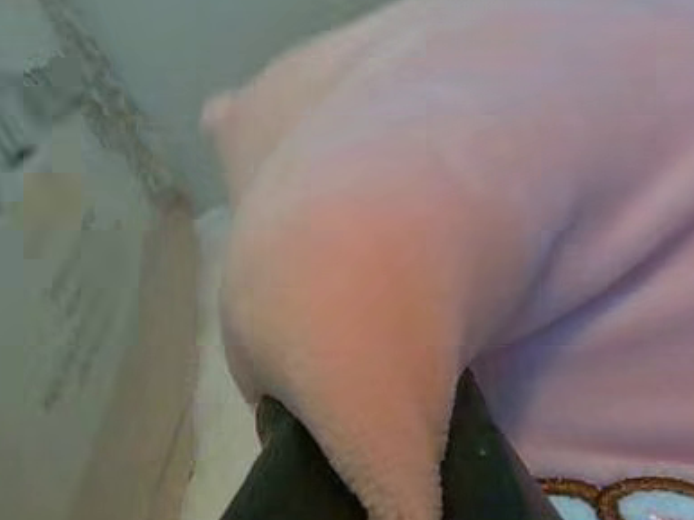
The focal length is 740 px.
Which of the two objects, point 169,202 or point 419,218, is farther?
point 169,202

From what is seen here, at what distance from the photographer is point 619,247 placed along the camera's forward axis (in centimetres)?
10.3

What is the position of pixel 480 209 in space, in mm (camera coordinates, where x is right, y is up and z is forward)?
(15, 5, 83)

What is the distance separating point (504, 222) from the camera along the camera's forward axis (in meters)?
0.09

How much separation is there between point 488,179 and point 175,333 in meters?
0.62

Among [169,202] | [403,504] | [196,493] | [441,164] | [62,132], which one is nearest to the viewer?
[403,504]

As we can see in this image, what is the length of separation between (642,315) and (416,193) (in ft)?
0.15

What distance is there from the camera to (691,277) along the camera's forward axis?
0.11m

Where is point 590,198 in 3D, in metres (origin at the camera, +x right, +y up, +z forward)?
(0.033, 0.008, 0.101)

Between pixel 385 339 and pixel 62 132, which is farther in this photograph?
pixel 62 132

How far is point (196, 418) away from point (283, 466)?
0.54 metres

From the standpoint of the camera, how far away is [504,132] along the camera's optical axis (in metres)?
0.10

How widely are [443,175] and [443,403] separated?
28 mm

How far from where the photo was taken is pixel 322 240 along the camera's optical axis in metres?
0.07

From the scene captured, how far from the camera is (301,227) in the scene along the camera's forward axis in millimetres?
73

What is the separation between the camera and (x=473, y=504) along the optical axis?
0.199 feet

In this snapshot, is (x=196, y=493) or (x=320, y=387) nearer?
(x=320, y=387)

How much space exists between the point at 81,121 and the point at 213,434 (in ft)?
1.23

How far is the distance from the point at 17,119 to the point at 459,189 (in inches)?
21.90

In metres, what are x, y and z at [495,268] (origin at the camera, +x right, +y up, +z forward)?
(0.016, -0.001, 0.082)

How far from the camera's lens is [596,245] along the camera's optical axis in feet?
0.33

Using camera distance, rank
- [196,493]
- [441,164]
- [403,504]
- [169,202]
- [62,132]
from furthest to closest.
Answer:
[169,202] > [62,132] > [196,493] > [441,164] > [403,504]

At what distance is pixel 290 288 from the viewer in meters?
0.07
